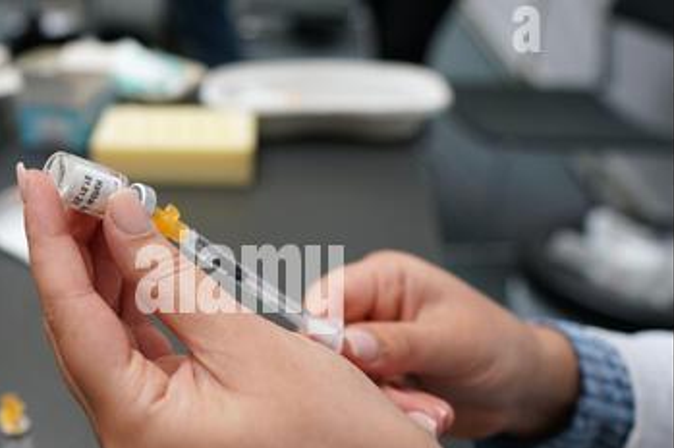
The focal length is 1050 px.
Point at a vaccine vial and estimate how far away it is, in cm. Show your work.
Position in the image: (91, 184)
Opposite edges: (43, 168), (155, 203)
Size in the image = sqrt((155 - 43)^2 + (203 - 168)^2) = 117 px
Actual size ≈ 3.6 cm
Distance from the camera = focal length * actual size / size in the image = 1050 * 3.6 / 117 = 32.3 cm
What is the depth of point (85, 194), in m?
0.32
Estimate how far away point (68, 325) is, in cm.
31.4
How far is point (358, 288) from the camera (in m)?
0.41
